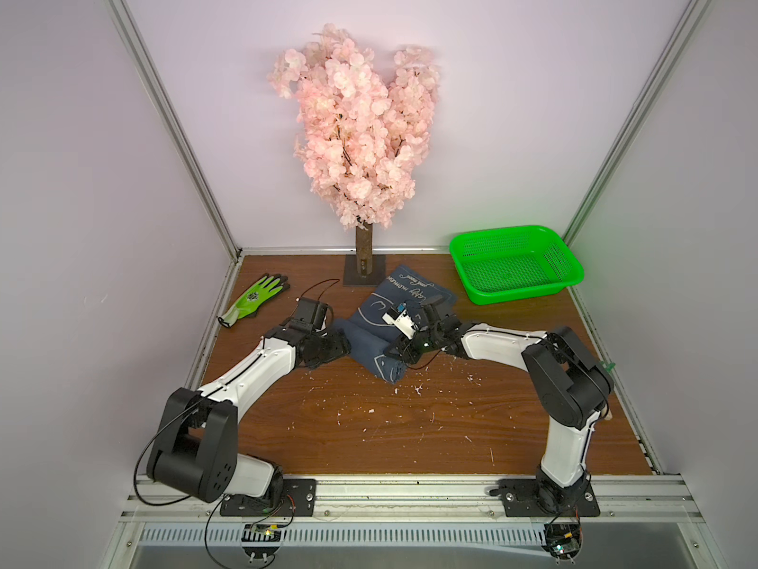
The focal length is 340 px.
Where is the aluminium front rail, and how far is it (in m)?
(464, 500), 0.760 m
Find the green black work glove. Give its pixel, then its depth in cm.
(271, 285), 111.5 cm
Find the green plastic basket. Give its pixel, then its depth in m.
(517, 263), 1.189 m
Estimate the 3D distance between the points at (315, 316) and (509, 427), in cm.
55.9
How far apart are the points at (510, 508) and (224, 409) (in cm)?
64.8
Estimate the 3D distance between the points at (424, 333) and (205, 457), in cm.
52.3
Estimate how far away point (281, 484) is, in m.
0.690
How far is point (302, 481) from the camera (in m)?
0.769
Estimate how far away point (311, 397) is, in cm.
90.0
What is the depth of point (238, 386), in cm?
49.3
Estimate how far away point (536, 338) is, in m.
0.562
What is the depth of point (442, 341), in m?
0.747
